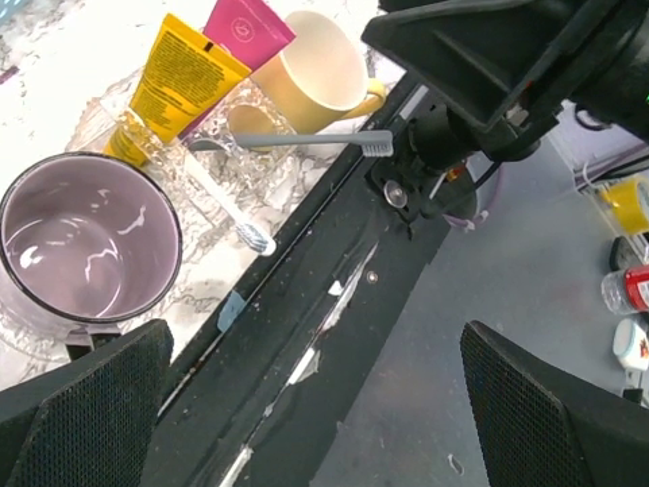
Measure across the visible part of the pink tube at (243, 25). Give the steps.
True size ~ 4.2 cm
Edges: (218, 0), (273, 55)
Size in pixels = sqrt((273 - 218)**2 + (55 - 0)**2) = 78 px
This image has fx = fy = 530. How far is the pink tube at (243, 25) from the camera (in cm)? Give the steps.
Distance = focal length * true size / size in pixels = 530 * 4.2 / 78 = 28.5 cm
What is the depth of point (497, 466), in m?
0.118
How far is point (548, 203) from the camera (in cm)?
74.6
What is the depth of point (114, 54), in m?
0.392
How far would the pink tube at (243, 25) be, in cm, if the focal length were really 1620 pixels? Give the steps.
Distance = focal length * true size / size in pixels = 1620 * 4.2 / 78 = 87.2 cm
